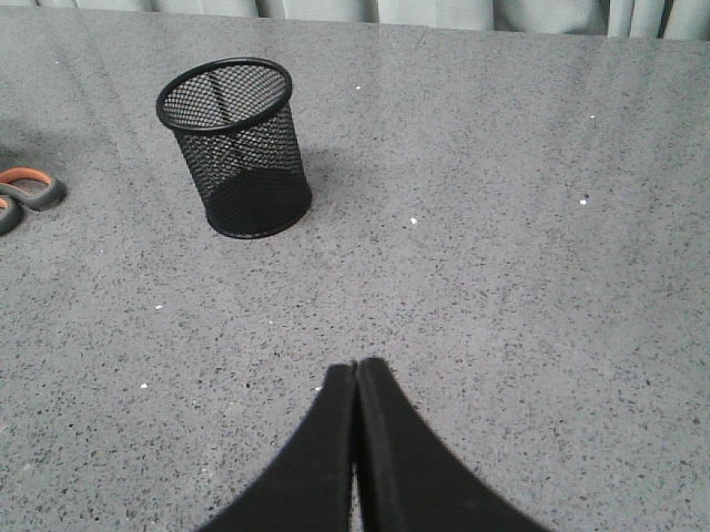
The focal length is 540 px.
**Question:** The bucket at (x=235, y=146), left or right of the fingertips, and how much, in millimetres?
**Answer:** The arm's lateral step to align the jaws with the bucket at (x=235, y=146) is 73 mm to the left.

**Question:** how far forward must the claw go to be level with the bucket at (x=235, y=146)
(in millimetres)
**Answer:** The axial distance from the jaws to the bucket at (x=235, y=146) is 239 mm.

**Question:** vertical distance from gripper axis to the bucket at (x=235, y=146) (tool frame), in millimetres?
**Answer:** Viewed through the wrist-mounted camera, the bucket at (x=235, y=146) is displaced vertically from the gripper's boresight by 15 mm up.

